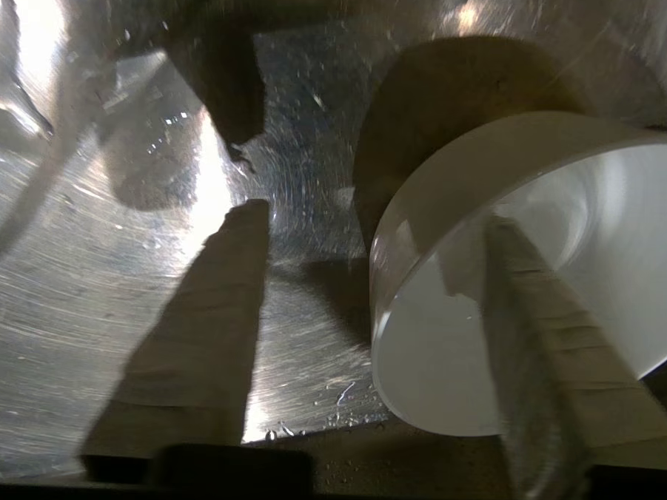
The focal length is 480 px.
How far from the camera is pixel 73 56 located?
0.384 feet

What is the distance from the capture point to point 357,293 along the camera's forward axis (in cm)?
17.8

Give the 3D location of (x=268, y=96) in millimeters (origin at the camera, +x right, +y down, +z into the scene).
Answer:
(-18, -43, 132)

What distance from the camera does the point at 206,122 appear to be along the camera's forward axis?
5.22 inches

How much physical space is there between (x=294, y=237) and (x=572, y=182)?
10.1 centimetres

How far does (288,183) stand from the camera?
148mm

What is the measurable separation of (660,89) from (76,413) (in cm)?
24.2

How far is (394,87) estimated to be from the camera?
0.454 feet

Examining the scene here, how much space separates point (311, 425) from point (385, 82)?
152 millimetres

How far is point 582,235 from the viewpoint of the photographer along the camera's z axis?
7.17 inches

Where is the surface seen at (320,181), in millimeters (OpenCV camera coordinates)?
(-4, -22, 150)

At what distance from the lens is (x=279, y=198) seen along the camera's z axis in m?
0.150

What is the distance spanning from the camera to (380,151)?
14.8cm

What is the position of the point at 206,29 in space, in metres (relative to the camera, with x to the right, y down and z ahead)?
(-0.032, -0.056, 0.120)

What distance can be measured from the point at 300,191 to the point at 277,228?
0.015m

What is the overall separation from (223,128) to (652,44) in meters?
0.133

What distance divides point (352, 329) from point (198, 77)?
0.356 ft

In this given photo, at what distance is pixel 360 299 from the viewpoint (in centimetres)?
18.0
